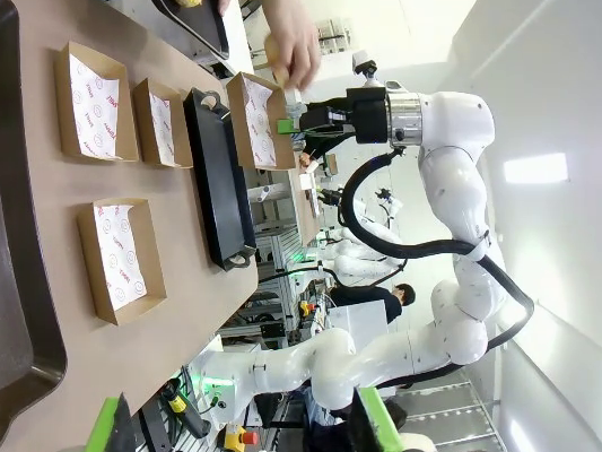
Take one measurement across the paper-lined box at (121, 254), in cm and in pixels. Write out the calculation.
Actual size ≈ 15.5 cm
Edge pixels: (110, 199), (134, 317)
Apparent size = √((134 - 110)² + (317 - 199)²) = 120 px
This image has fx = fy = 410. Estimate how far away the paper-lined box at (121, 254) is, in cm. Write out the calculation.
Distance from the camera = focal length × actual size / apparent size = 410 × 15.5 / 120 = 53.0 cm
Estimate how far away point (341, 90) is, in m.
4.102
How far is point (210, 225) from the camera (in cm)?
80.6
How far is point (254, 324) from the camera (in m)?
2.629
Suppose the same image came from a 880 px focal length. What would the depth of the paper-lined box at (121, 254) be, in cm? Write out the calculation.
Distance from the camera = focal length × actual size / apparent size = 880 × 15.5 / 120 = 113.7 cm
